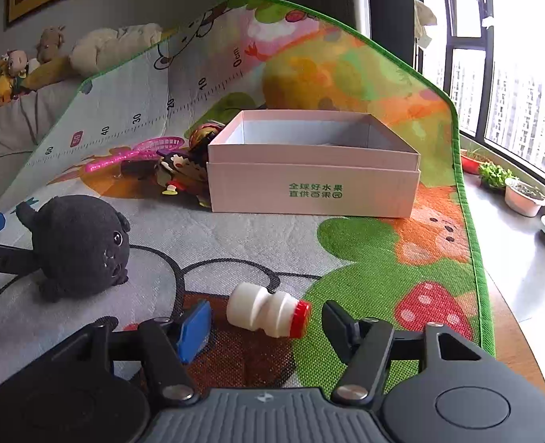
### In terms of depth, which comes first from the camera: the red cap located at (300,319) or the pink open box located at (312,165)? Use a full sentence.
Of the red cap located at (300,319) and the pink open box located at (312,165), the one in front from the camera's view is the red cap.

### In terms of depth, which comes first from the camera: point (478,125) or point (200,78)? Use a full sentence.
Of point (478,125) and point (200,78), the one in front from the camera's view is point (200,78).

### In terms of depth, which comes first from the camera: point (165,160) or point (286,283)? Use a full sentence.
Of point (165,160) and point (286,283), the one in front from the camera's view is point (286,283).

### In terms of depth, which comes first from the camera: point (138,95) or point (92,287)? Use a full sentence.
Of point (138,95) and point (92,287), the one in front from the camera's view is point (92,287).

### depth from camera for point (13,271)
Use a full sentence.
Relative to the camera, point (13,271) sits at a depth of 5.4 inches.

### Roughly how far is point (13,271) from the pink open box located at (312,165) in the actual scene? Use a full sentence.
The distance from point (13,271) to the pink open box located at (312,165) is 9.8 inches.

### What is the Euclidean distance between point (92,287) and the red cap located at (300,319)? Use a full sentence.
The distance of point (92,287) from the red cap located at (300,319) is about 5.4 inches.

